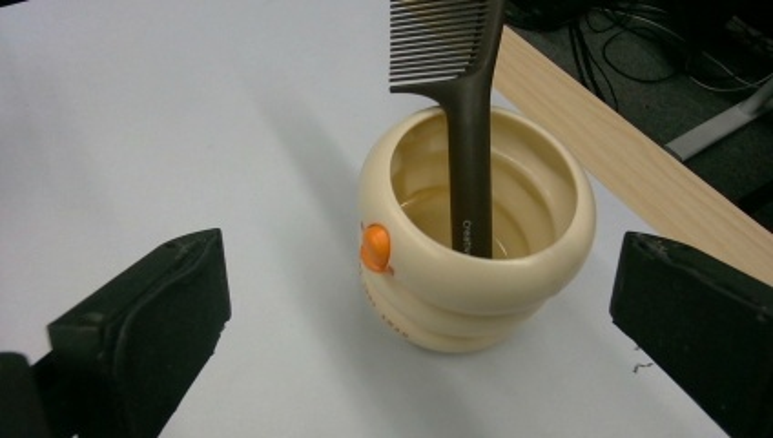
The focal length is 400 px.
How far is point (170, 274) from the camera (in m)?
0.067
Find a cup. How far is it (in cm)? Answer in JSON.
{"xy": [453, 298], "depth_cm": 15.1}
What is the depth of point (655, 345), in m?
0.079
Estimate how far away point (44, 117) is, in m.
0.299
